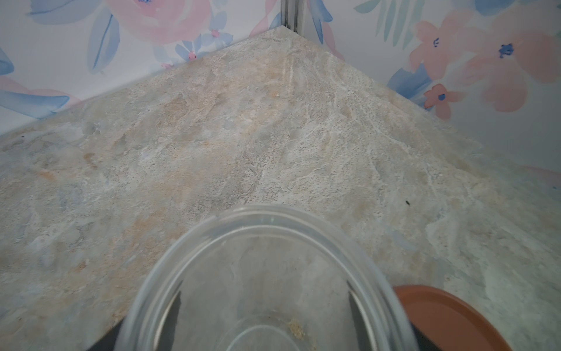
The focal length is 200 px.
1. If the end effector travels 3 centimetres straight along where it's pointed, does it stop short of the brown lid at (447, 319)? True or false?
false
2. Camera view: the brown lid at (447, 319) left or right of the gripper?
right
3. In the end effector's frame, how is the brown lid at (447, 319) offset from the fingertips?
right by 11.6 centimetres / down by 4.7 centimetres / forward by 1.4 centimetres
